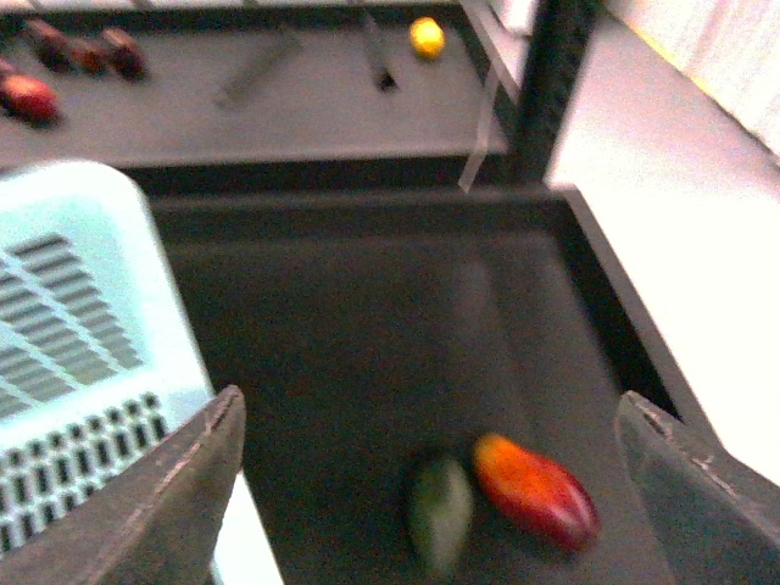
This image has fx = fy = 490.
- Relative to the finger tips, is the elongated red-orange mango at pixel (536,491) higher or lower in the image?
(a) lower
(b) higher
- (a)
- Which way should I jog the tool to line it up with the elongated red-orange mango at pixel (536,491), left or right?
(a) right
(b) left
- (a)
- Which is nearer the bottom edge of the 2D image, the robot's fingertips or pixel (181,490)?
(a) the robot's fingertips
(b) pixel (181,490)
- (b)
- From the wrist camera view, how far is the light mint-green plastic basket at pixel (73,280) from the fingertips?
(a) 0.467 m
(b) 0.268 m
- (b)
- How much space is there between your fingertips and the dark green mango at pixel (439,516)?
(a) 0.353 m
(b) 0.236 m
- (a)
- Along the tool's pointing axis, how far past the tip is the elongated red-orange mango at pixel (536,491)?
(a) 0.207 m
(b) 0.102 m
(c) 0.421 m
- (a)
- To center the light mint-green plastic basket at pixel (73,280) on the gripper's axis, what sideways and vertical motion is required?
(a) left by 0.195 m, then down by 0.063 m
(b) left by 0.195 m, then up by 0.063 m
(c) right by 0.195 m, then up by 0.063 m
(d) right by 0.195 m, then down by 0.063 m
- (a)
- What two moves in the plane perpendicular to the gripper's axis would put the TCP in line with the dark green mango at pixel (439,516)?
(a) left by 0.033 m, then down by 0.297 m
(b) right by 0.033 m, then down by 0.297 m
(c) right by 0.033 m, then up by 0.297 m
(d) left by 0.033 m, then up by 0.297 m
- (b)
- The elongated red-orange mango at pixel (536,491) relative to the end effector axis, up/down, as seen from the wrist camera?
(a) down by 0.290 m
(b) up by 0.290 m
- (a)
